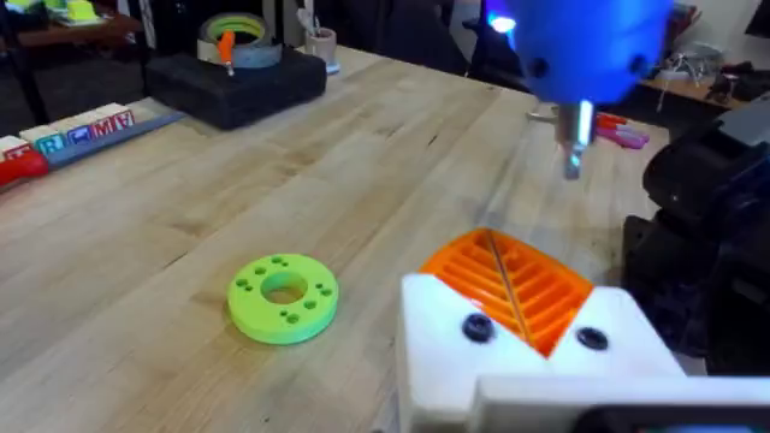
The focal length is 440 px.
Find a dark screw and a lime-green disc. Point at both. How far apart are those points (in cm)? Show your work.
Dark screw: at (592, 337), depth ≈ 11.5 cm
Lime-green disc: at (282, 290), depth ≈ 37.6 cm
Difference across the image ≈ 14.4 cm
Depth difference = 37.6 − 11.5 = 26.1 cm
Total distance = √(difference across the image² + depth difference²) = √(14.4² + 26.1²) = 29.8 cm
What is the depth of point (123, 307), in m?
0.351
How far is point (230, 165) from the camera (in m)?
0.545
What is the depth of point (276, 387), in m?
0.309
